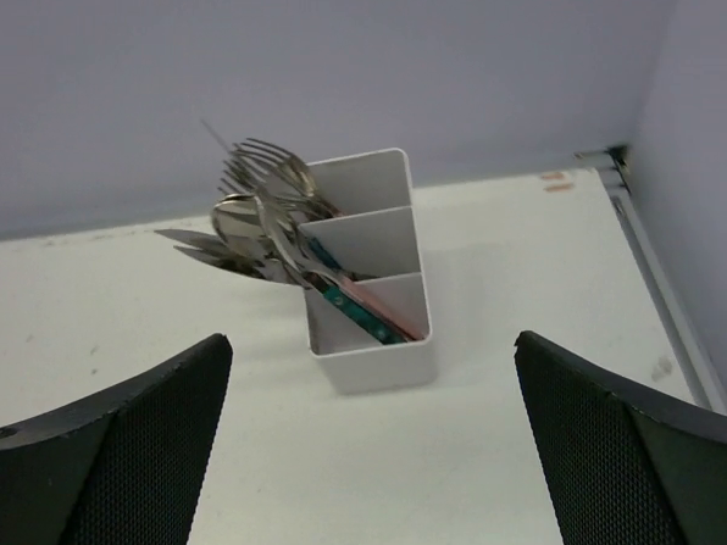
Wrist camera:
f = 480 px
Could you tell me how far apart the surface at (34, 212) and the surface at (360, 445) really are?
approx. 0.570 m
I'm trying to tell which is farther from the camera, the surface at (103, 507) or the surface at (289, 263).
the surface at (289, 263)
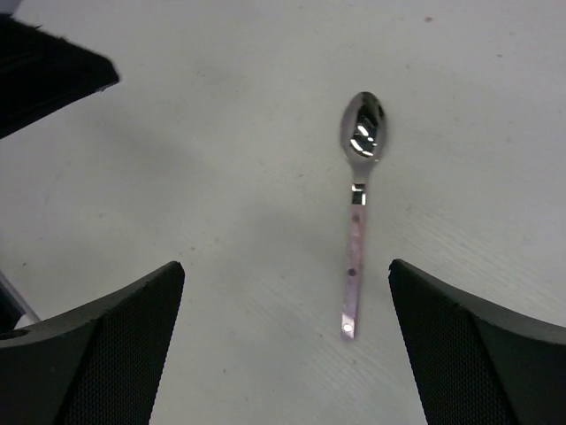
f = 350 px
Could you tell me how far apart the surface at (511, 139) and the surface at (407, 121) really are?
approx. 0.083 m
